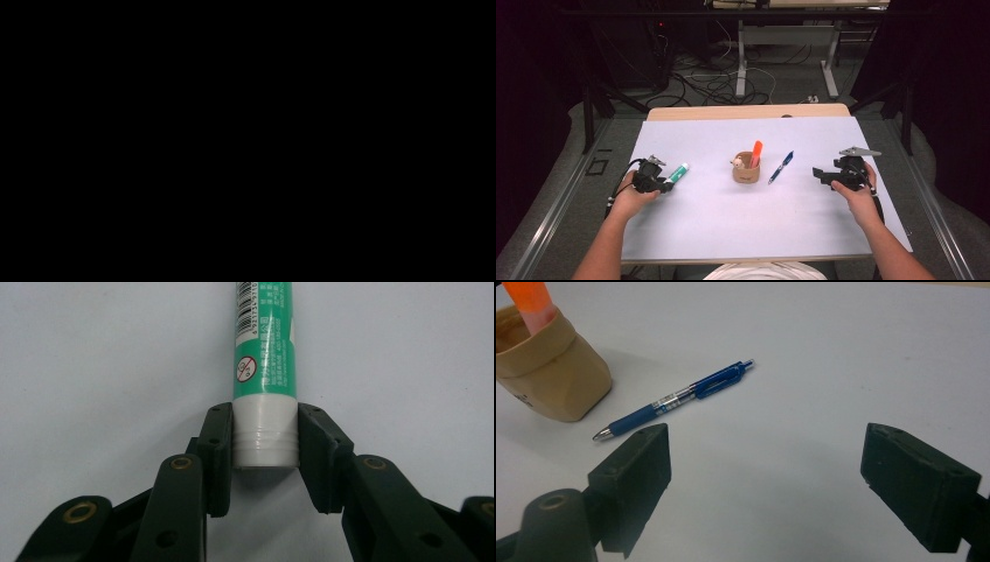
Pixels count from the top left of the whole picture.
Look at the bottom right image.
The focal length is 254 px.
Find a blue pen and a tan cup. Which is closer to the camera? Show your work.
Blue pen: at (673, 400), depth ≈ 21.1 cm
Tan cup: at (546, 370), depth ≈ 18.5 cm
Comparison: 18.5 < 21.1
Closer: tan cup
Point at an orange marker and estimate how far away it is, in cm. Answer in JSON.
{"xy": [533, 300], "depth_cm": 16.6}
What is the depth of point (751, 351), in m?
0.245
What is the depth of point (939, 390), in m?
0.188
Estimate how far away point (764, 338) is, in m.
0.254
